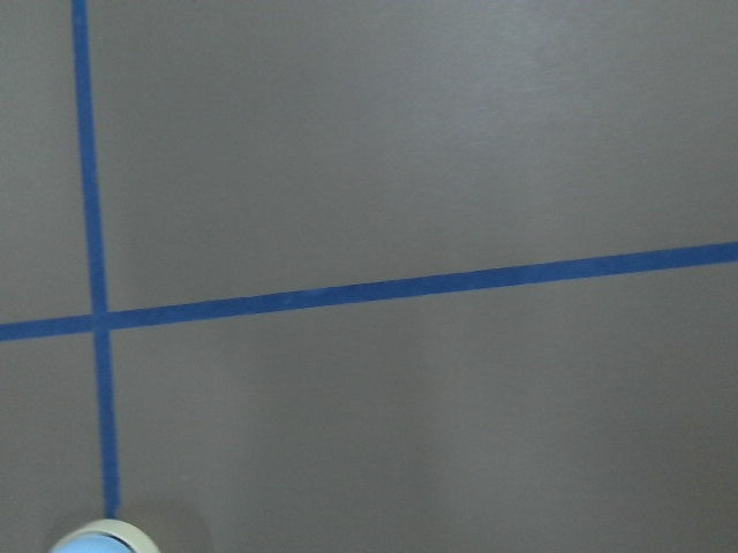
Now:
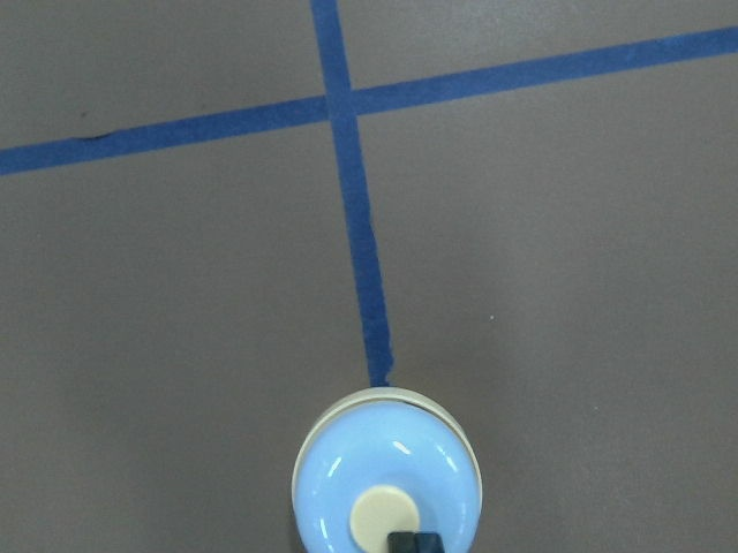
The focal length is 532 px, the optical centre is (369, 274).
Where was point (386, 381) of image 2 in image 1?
[114, 514]
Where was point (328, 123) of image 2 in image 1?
[90, 334]
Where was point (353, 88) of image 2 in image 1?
[109, 310]
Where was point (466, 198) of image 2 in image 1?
[174, 392]
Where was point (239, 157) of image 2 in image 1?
[34, 354]
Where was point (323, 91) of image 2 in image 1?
[89, 312]
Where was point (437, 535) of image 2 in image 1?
out of view
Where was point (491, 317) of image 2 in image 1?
[183, 476]
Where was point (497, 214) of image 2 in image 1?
[193, 405]
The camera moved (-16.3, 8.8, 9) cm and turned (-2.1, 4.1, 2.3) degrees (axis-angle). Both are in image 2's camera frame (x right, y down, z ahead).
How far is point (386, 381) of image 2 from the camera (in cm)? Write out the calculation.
Same point in image 1: (114, 514)
Lens distortion: small
Corrected for the turn = (114, 514) rotated by (2.1, -4.1, -2.3) degrees = (80, 510)
Disparity in x = 80 − 386 = -306 px
Pixels from centre = 80 − 369 = -289 px
Depth = (focal length × move right − pixels from centre × move ahead) ÷ disparity = (532 × (-16.3) − (-289) × 9) ÷ (-306) = (-8671.6 − (-2601)) ÷ (-306) = -6070.6 ÷ (-306) = 19.8 cm
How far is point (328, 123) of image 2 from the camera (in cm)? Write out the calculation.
Same point in image 1: (90, 334)
Lens distortion: small
Corrected for the turn = (90, 334) rotated by (2.1, -4.1, -2.3) degrees = (43, 329)
Disparity in x = 43 − 328 = -285 px
Pixels from centre = 43 − 369 = -326 px
Depth = (focal length × move right − pixels from centre × move ahead) ÷ disparity = (532 × (-16.3) − (-326) × 9) ÷ (-285) = (-8671.6 − (-2934)) ÷ (-285) = -5737.6 ÷ (-285) = 20.1 cm
